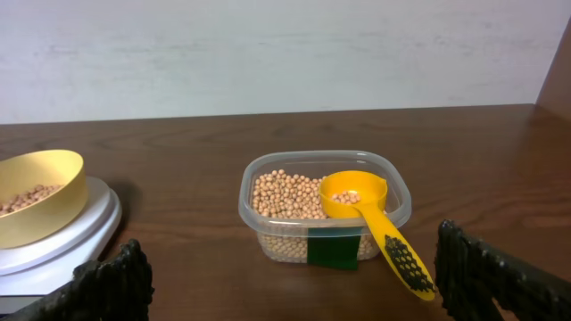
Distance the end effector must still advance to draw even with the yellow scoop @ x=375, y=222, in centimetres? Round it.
12
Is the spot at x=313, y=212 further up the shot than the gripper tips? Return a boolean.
true
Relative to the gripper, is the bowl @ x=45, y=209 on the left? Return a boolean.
true
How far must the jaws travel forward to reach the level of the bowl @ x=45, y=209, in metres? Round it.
0.14
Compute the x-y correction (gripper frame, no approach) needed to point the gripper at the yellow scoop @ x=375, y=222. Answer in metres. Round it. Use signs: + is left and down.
-0.07, 0.07
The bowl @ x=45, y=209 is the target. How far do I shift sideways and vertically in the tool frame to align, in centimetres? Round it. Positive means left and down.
22, 8
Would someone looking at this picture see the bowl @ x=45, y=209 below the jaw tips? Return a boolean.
false
